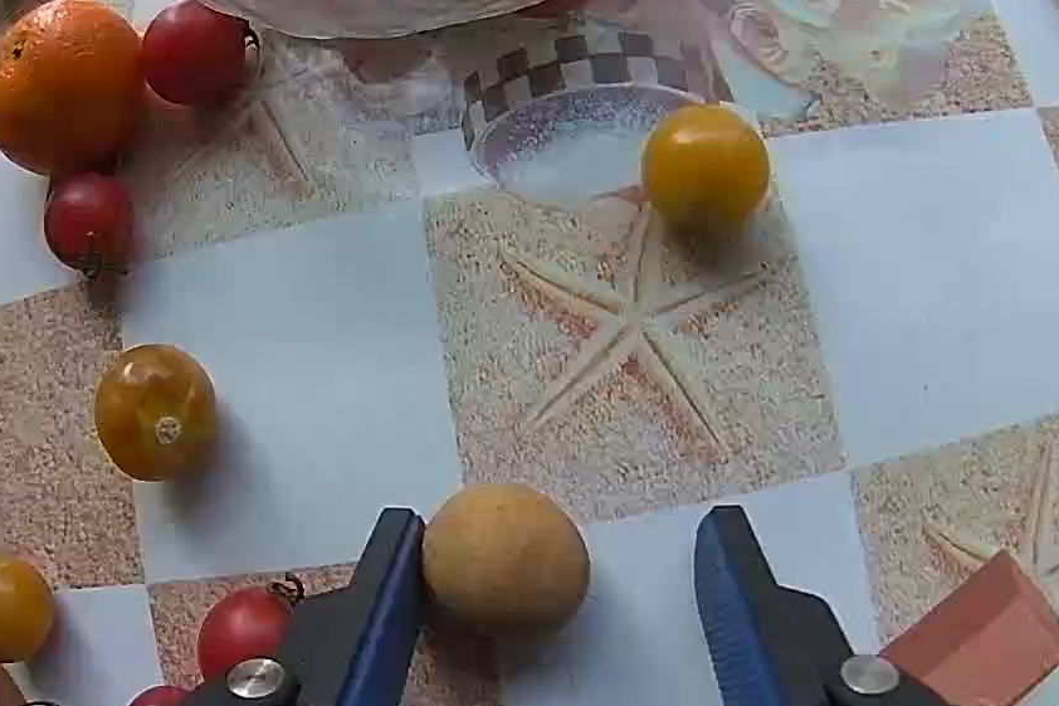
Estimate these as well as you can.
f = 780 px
The physical width of the tan round fruit @ (503, 558) comes out to 1.0 inches.
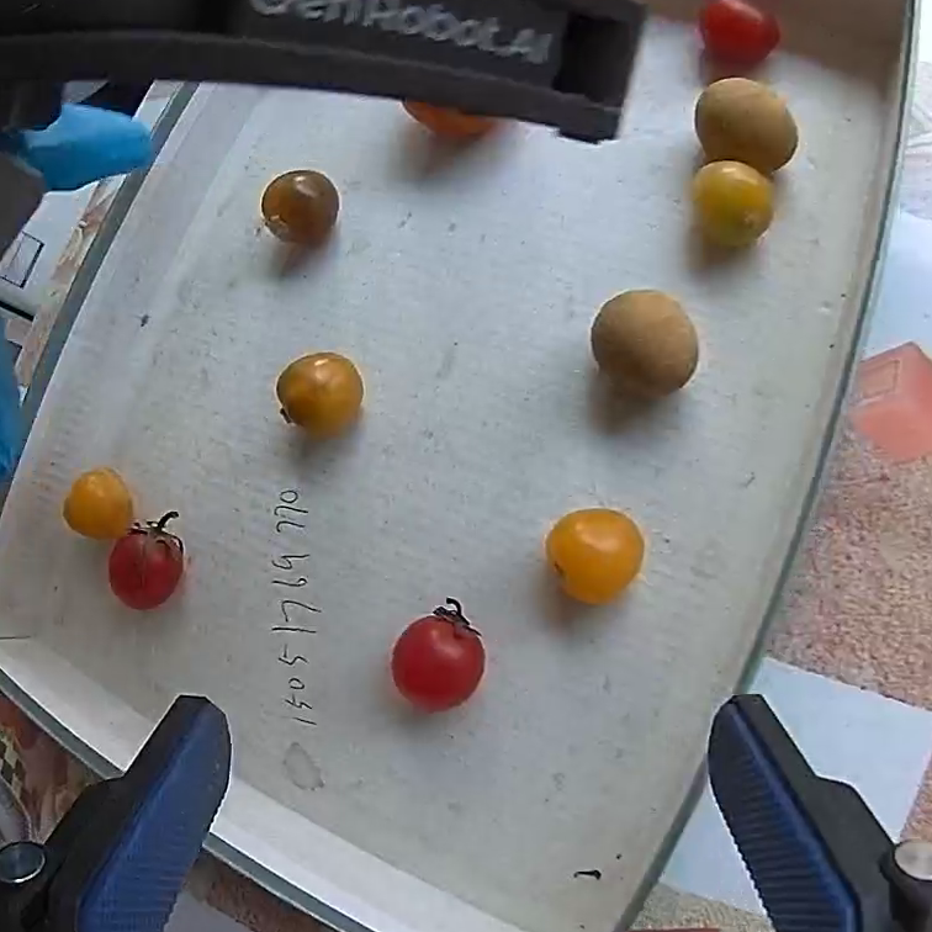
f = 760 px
The physical width of the brown round fruit @ (640, 338) comes out to 1.0 inches.
